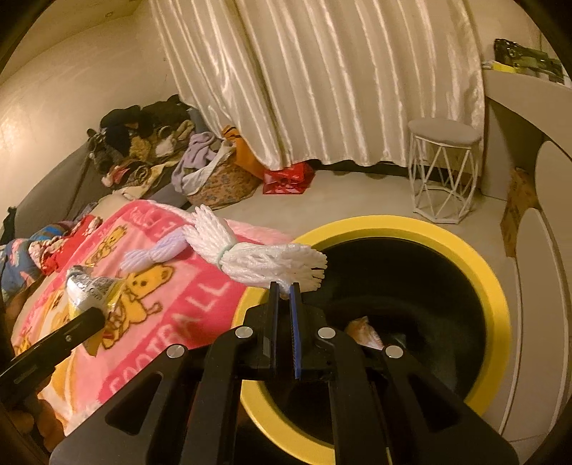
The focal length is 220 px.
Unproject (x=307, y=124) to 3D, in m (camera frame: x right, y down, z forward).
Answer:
(0.141, -0.692, 1.245)

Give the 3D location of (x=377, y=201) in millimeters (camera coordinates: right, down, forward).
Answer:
(512, -184, 1131)

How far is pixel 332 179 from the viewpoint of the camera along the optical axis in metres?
1.432

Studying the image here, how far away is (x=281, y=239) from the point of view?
0.334m

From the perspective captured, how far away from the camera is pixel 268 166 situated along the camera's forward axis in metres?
1.436

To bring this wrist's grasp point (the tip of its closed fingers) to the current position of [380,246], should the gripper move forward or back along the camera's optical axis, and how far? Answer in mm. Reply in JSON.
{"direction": "forward", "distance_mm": 124}

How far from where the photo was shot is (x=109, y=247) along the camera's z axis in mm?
515

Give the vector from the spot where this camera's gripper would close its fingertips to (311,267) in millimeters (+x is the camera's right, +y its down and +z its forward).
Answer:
(16, -16, 7)

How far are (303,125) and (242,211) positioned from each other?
2.266ft

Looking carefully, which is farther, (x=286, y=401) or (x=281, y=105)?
(x=281, y=105)

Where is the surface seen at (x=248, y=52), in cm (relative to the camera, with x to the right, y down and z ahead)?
(-22.0, -112.5, 99.0)

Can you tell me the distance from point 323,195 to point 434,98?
35.18 inches

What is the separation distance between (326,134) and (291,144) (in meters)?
0.266

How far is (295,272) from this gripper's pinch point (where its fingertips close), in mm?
15

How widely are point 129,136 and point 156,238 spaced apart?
149.9cm

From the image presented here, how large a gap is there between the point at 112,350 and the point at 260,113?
1.391 meters

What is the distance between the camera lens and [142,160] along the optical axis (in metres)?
1.406

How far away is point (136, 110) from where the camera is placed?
121.2cm

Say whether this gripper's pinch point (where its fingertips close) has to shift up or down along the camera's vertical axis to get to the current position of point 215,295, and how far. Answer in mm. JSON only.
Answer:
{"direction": "down", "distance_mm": 43}

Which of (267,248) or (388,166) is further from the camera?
(388,166)

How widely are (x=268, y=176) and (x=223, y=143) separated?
399 mm

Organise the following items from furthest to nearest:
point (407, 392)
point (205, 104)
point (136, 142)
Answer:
1. point (205, 104)
2. point (136, 142)
3. point (407, 392)

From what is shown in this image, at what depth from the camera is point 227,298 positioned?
0.864ft

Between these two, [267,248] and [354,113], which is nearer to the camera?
[267,248]

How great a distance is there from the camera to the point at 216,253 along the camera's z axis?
16.5 cm

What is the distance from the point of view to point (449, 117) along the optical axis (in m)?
0.758

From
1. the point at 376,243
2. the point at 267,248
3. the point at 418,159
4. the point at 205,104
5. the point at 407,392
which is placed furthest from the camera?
the point at 205,104
